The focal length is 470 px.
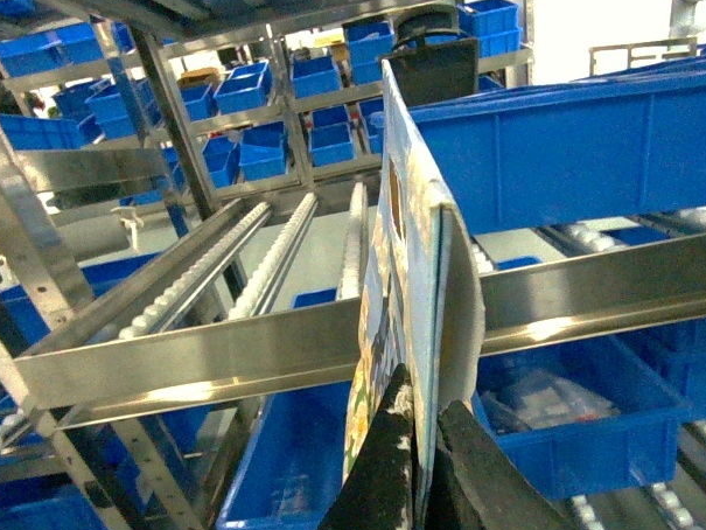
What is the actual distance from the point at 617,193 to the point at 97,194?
942 mm

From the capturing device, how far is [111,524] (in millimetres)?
831

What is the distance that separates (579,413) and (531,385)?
0.435 ft

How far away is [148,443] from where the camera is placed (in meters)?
0.79

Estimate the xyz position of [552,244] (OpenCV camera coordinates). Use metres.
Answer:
(0.302, -0.031, 0.699)

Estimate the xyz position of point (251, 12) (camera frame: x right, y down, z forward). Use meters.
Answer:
(-0.245, -0.614, 1.154)

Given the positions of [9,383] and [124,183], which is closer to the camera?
[9,383]

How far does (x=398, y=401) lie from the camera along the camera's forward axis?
0.271ft

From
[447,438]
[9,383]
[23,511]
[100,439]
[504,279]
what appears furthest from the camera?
[23,511]

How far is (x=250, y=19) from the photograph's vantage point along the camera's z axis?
1.16 metres

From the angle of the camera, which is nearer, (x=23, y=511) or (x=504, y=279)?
(x=504, y=279)

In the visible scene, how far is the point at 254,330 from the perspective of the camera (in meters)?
0.53

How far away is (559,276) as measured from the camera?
0.51m

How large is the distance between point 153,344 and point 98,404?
14.4 centimetres

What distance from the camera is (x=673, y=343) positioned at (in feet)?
2.90

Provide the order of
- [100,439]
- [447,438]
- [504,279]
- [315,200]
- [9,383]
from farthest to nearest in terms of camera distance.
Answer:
[315,200] > [100,439] > [9,383] > [504,279] > [447,438]

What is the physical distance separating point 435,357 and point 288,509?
102.9cm

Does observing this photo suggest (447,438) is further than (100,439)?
No

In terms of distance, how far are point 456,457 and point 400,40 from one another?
7.258ft

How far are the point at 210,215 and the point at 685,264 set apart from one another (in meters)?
1.06

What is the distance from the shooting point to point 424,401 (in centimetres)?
8.1

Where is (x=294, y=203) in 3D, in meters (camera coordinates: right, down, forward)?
(-0.170, -0.179, 1.390)

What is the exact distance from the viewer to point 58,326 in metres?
0.68
